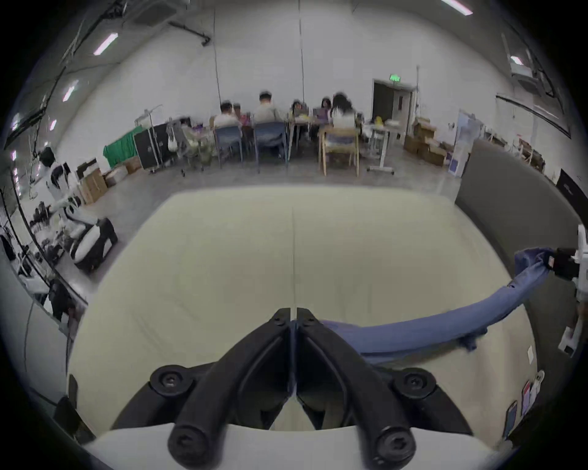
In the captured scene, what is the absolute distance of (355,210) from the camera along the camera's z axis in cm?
77.8

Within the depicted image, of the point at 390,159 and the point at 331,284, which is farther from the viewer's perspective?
the point at 390,159

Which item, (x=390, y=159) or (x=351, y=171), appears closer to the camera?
(x=351, y=171)

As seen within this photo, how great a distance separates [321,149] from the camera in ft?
8.066

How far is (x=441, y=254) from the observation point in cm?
53.5

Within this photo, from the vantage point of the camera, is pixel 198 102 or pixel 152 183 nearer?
pixel 152 183

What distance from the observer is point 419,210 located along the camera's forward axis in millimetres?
783

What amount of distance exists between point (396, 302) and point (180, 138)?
3633mm

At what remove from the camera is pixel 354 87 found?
3.688 meters

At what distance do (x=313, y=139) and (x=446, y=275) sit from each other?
420.4 centimetres

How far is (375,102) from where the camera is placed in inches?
164.06

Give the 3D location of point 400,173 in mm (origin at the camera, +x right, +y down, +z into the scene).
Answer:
(1942, -1150, 2670)

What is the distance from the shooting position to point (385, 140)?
2210 millimetres

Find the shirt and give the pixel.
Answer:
(398, 334)

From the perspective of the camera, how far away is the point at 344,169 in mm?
2662

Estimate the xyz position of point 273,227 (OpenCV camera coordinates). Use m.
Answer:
(-0.084, -0.032, 0.691)

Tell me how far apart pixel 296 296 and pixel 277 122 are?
2498mm

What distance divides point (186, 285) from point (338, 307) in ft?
1.546
